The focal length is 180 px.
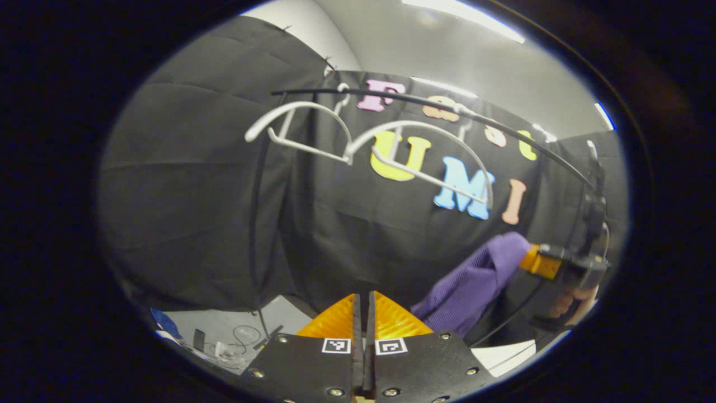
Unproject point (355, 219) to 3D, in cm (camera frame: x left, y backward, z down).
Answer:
(1.3, -92.4, 8.6)

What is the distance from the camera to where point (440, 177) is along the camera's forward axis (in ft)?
2.860

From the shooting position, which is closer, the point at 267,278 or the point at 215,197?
the point at 215,197

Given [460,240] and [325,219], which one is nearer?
[460,240]

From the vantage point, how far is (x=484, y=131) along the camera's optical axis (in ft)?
2.642

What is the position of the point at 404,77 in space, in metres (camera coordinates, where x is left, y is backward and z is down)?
(-0.354, -1.001, -1.103)

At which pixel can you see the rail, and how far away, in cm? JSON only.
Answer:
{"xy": [456, 109], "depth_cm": 26.6}

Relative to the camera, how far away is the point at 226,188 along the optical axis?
2.355 feet

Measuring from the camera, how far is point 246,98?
66.0 centimetres

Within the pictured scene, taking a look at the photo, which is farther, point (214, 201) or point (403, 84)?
point (403, 84)

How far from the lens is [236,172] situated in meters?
0.752

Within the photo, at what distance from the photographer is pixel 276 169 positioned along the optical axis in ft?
3.167

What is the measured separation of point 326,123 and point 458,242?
43.63 inches

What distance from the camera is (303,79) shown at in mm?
944

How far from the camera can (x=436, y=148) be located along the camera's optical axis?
89.8 centimetres

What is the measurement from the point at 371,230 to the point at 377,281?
0.330 metres

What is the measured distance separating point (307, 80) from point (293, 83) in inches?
6.10

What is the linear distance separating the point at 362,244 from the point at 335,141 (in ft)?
2.378
